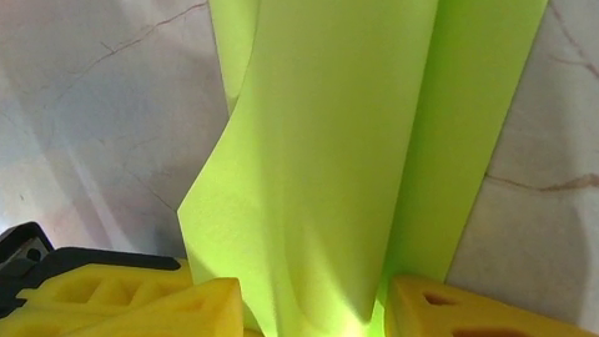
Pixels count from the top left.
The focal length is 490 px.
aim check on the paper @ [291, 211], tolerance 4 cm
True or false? True
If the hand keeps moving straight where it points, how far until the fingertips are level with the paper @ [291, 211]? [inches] ~0.3 in
